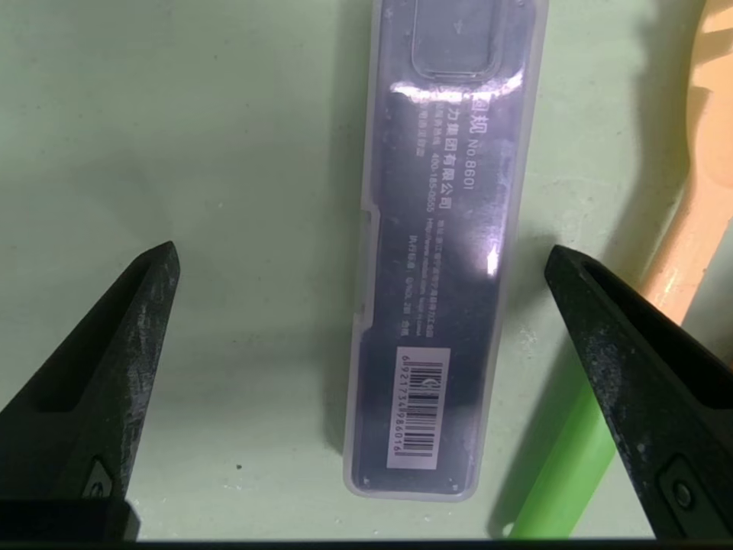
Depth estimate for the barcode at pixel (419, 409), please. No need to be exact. Estimated at 13 centimetres.
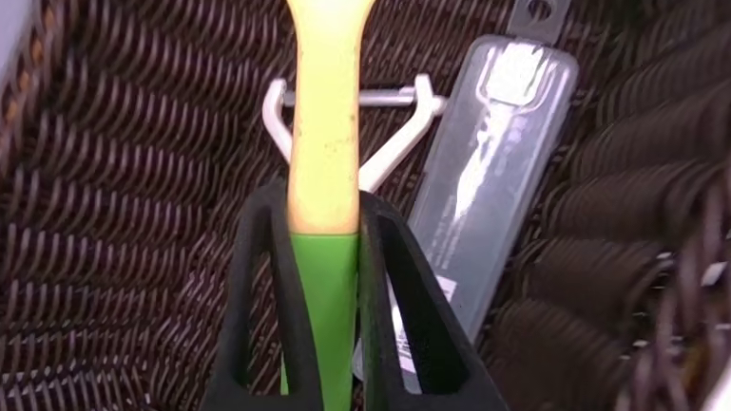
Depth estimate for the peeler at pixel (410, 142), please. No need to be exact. Estimated at 23 centimetres.
